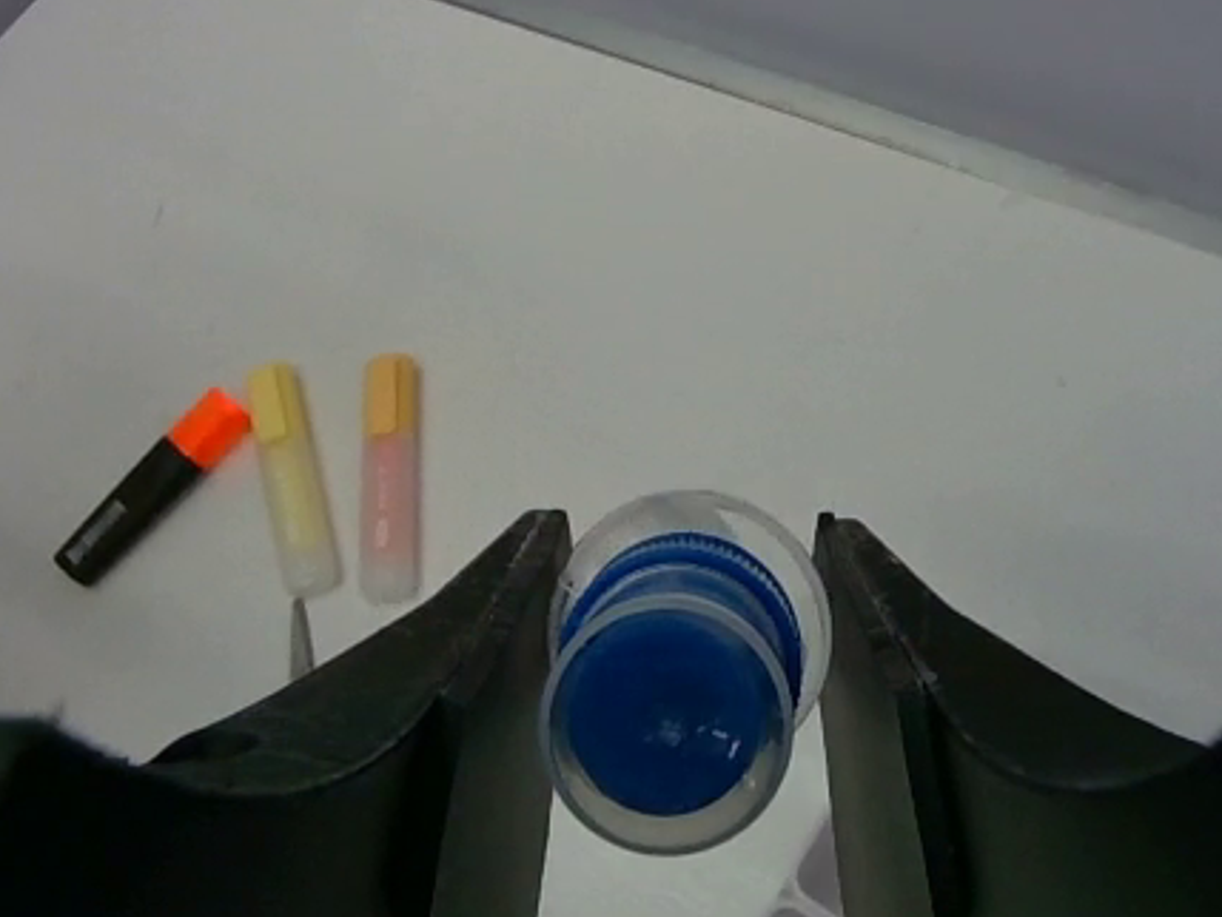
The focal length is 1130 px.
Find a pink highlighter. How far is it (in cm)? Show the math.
Location: (391, 380)
Edge pixels: (388, 354), (388, 602)
Apparent size = 602 − 354 = 248 px
Real size ≈ 11.7 cm
Distance from the camera = focal length × real size / apparent size = 1130 × 11.7 / 248 = 53.3 cm
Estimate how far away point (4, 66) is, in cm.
67.5
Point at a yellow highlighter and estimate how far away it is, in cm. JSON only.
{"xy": [277, 400], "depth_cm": 52.2}
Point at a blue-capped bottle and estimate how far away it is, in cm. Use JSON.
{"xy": [687, 602], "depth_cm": 10.9}
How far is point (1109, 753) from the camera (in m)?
0.07
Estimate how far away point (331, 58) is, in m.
0.64
